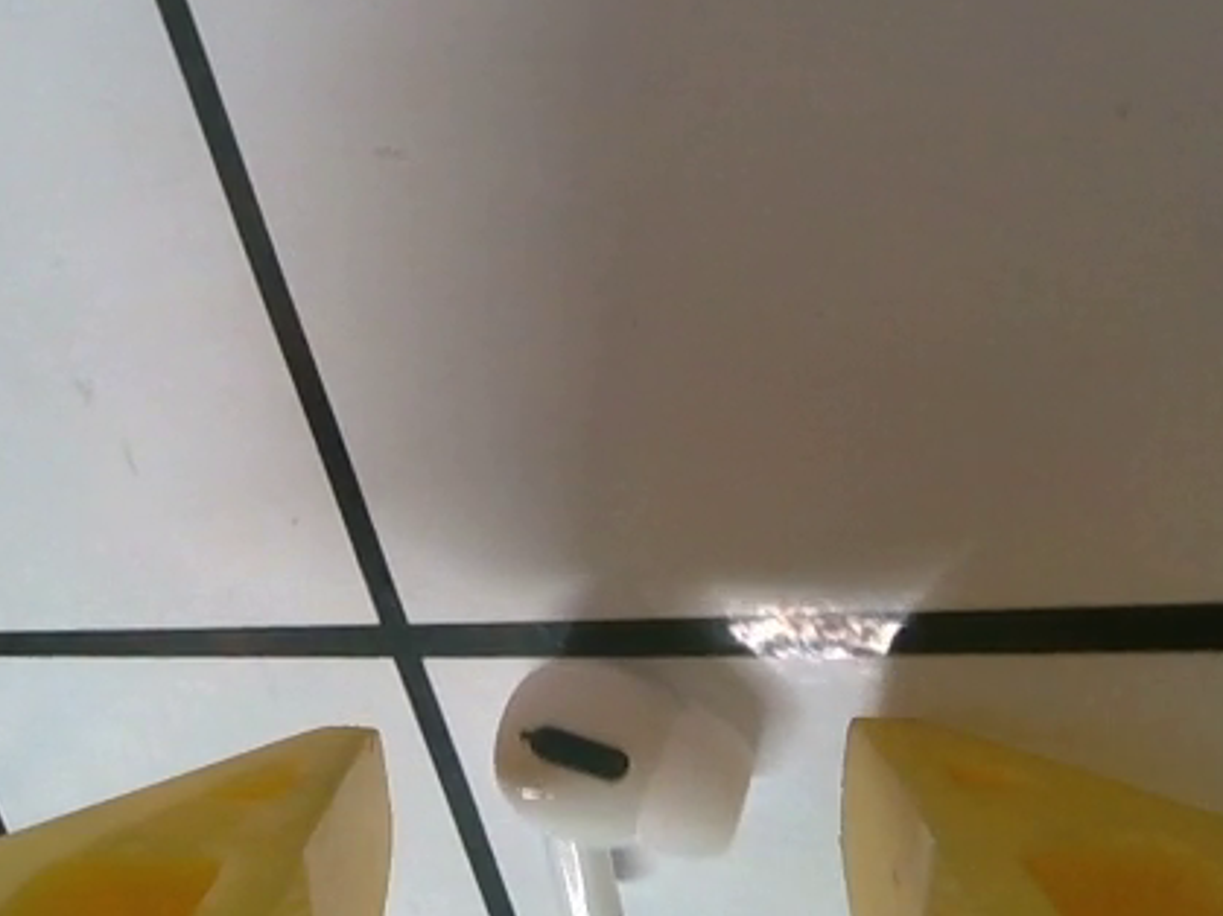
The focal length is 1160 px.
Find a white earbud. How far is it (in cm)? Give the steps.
Pixel: (605, 759)
Edges: (532, 673), (671, 854)
Apparent span = sqrt((671 - 532)**2 + (854 - 673)**2) = 228 px
Physical span ~ 2.1 cm
Depth = focal length * physical span / apparent span = 1160 * 2.1 / 228 = 10.7 cm
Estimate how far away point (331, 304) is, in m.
0.110
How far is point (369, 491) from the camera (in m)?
0.116
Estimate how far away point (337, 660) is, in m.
0.127
